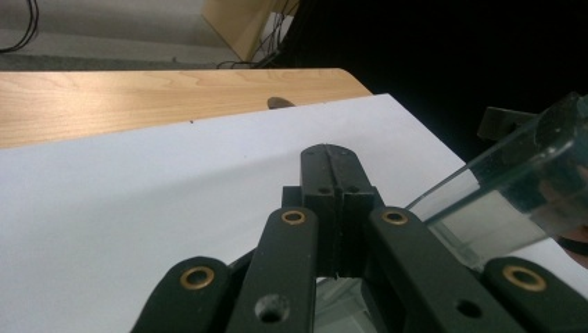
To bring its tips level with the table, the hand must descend 0.123 m.
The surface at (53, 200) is 0.017 m above the table.
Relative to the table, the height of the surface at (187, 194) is 0.015 m.
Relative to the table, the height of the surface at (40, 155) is 0.018 m.
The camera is 0.189 m above the table.
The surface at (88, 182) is 0.017 m above the table.
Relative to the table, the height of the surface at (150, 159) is 0.017 m.
